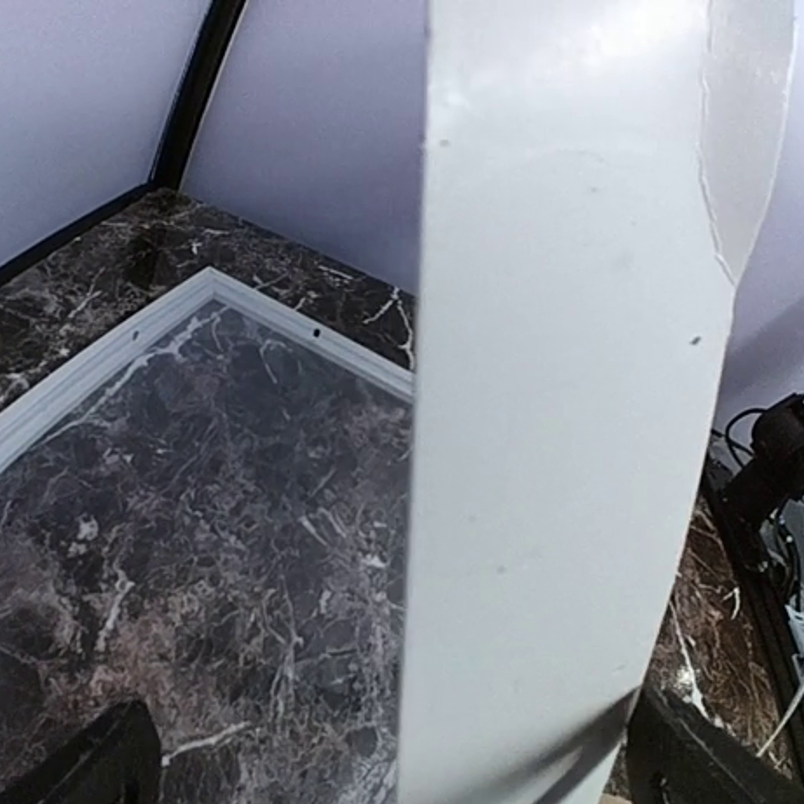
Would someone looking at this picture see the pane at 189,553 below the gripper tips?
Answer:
no
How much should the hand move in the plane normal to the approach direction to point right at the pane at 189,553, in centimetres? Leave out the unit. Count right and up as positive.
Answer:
-10.3, -9.7
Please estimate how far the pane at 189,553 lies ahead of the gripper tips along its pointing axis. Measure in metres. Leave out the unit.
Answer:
0.180
